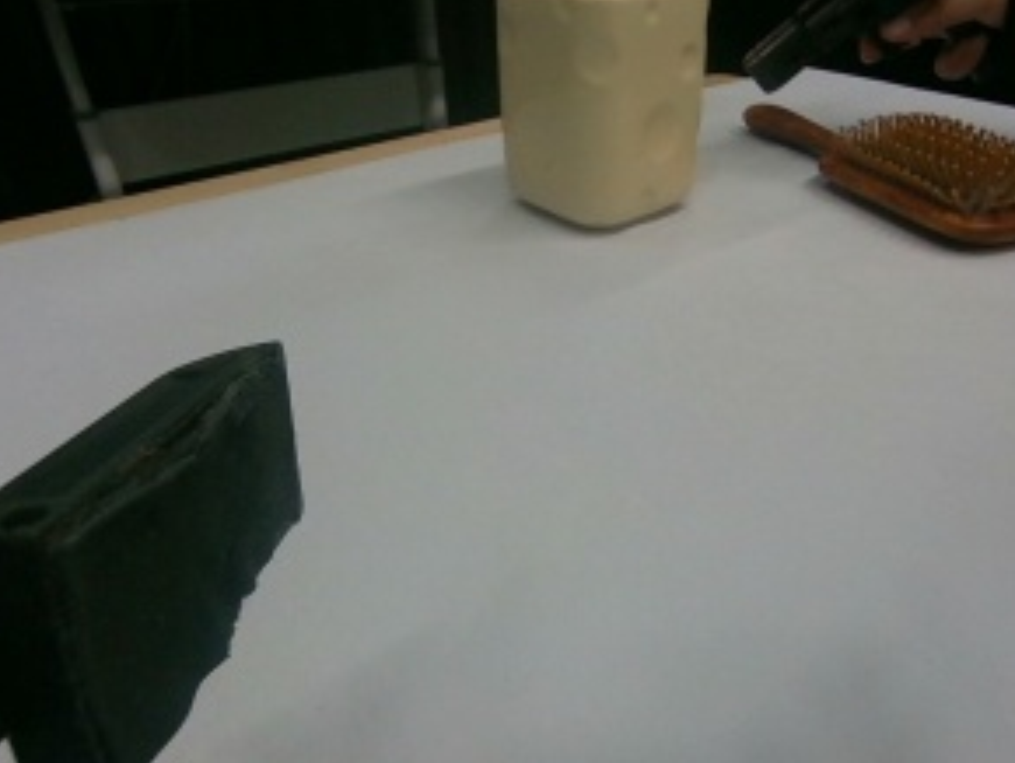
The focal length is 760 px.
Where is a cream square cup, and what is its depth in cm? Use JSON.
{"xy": [600, 33], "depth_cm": 33.0}
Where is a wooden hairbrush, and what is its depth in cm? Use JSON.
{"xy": [971, 183], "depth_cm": 37.1}
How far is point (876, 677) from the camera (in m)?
0.170
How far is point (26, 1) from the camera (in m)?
1.380
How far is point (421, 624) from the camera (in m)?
0.181
